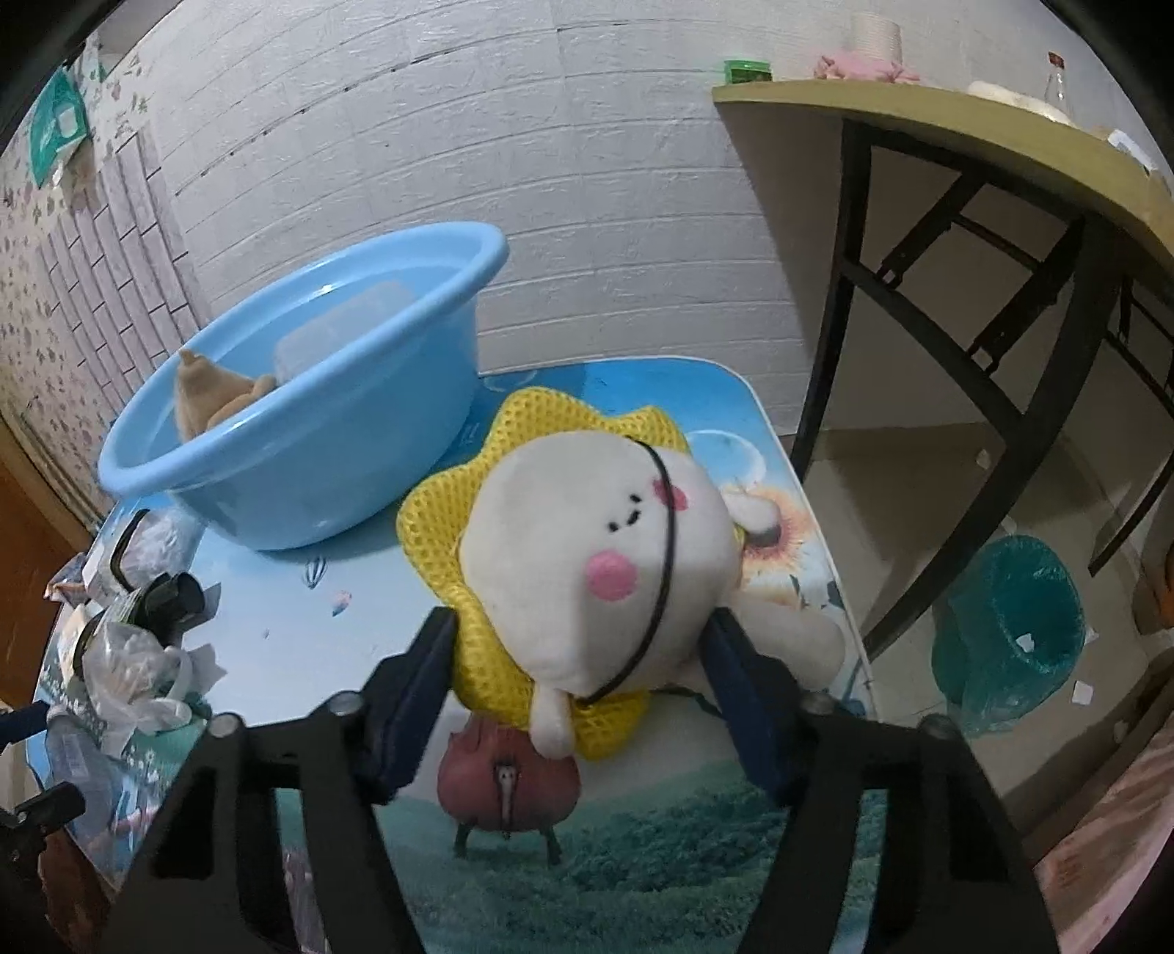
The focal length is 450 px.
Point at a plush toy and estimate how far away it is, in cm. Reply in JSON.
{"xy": [601, 548], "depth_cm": 10.3}
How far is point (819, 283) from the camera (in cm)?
61.4
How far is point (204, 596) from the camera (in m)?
0.173
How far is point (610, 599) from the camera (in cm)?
10.0
